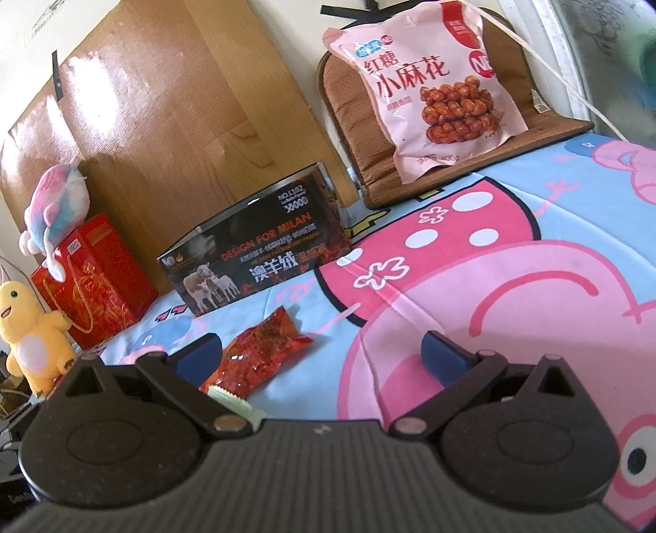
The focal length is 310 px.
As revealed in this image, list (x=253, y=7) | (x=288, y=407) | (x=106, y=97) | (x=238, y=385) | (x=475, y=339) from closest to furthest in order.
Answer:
(x=475, y=339) → (x=288, y=407) → (x=238, y=385) → (x=253, y=7) → (x=106, y=97)

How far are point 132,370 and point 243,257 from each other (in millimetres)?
220

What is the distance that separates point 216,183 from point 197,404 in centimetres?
45.1

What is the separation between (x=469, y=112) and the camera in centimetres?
31.0

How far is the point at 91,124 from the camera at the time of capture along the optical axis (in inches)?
15.49

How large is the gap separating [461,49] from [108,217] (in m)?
0.64

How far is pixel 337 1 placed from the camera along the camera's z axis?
336 millimetres

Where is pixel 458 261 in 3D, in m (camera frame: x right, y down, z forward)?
(0.091, -0.002, 0.190)

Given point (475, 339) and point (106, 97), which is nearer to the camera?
point (475, 339)

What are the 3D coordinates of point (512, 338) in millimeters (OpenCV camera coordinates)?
(90, 35, 121)

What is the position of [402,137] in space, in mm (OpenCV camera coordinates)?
(102, -161, 354)

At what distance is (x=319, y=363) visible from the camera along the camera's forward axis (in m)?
0.17

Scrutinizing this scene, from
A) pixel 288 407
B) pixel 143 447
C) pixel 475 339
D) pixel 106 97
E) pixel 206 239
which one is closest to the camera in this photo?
pixel 143 447

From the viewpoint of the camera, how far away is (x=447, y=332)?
0.15m

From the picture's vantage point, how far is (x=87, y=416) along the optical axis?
0.152 ft

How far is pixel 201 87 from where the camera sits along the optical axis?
1.243 feet

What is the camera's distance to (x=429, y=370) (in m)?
0.12

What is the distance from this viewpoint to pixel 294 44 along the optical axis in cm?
37.0

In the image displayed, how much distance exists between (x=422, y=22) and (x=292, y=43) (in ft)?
0.64

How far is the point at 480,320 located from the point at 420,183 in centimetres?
24.3

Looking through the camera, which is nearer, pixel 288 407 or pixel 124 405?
pixel 124 405

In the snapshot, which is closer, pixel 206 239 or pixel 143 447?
pixel 143 447

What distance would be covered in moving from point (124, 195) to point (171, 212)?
0.10 meters
